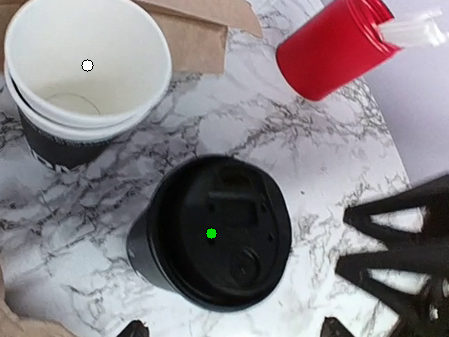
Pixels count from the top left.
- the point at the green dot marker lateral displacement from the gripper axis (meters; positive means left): +0.011
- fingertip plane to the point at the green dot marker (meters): 0.067
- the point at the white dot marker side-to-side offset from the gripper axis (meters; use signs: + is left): +0.103
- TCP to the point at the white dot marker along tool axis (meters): 0.154
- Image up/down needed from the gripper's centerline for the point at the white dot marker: up
